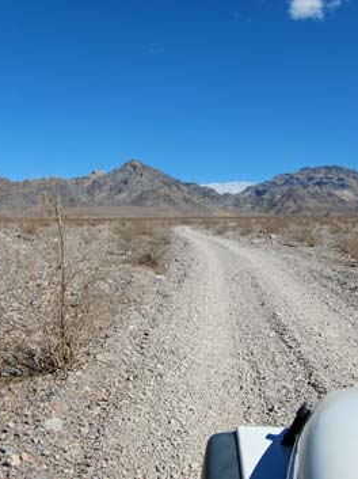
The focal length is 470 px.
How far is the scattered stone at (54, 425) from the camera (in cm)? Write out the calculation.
Edges: (42, 424), (63, 424)
Actual size ≈ 18.2 cm
Size in pixels = 63 - 42 = 21 px
Depth = focal length * actual size / size in pixels = 470 * 18.2 / 21 = 407.3 cm
